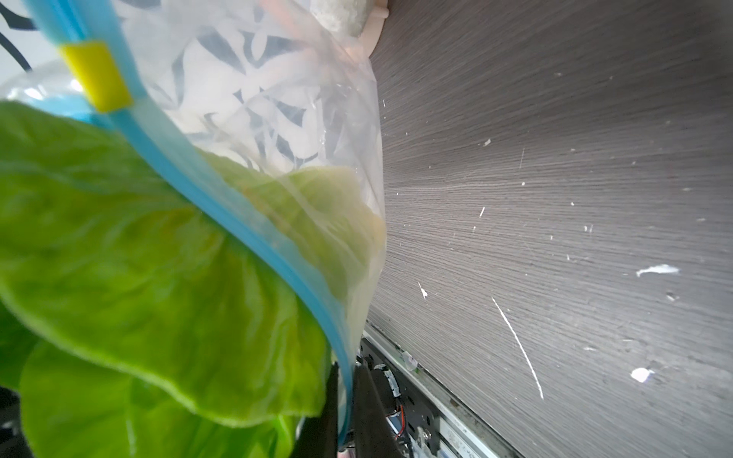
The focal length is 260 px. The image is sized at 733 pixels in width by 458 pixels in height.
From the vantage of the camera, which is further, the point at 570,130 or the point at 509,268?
the point at 509,268

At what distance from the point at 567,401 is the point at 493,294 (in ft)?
0.277

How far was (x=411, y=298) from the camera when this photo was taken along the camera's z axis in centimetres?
35.4

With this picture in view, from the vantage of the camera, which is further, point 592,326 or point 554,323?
point 554,323

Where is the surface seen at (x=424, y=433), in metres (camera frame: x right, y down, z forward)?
(0.097, 0.253, 0.345)

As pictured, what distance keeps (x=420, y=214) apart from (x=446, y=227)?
45 mm

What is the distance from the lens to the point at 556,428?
0.658ft

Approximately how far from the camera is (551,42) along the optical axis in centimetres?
17.3

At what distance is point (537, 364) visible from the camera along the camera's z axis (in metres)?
0.208

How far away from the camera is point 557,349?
0.632 ft

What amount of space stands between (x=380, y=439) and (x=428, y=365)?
12.31 inches

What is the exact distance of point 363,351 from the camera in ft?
1.612

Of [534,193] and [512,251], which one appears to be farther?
[512,251]

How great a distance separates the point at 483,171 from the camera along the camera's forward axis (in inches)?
9.11

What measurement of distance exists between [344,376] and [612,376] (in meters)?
0.191

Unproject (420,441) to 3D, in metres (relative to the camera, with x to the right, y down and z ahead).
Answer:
(0.095, 0.271, 0.355)

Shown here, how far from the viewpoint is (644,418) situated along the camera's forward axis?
154 mm

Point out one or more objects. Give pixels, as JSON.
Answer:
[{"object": "yellow slider", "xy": [95, 75]}, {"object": "clear zipper bag", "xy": [301, 118]}]
